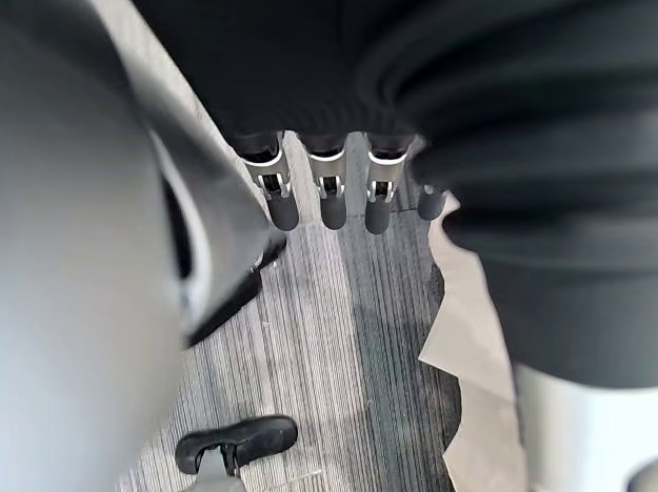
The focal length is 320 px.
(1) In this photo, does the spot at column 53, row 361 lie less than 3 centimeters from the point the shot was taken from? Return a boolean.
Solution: false
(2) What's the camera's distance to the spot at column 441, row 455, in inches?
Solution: About 24.2 inches from the camera.
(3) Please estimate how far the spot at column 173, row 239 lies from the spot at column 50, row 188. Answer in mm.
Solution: About 35 millimeters, straight-line.
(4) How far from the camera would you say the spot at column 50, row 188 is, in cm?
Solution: About 6.4 centimeters from the camera.
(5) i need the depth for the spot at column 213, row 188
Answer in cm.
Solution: About 12.1 centimeters.
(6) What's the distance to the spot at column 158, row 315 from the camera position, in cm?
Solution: 9.1 centimeters or so.
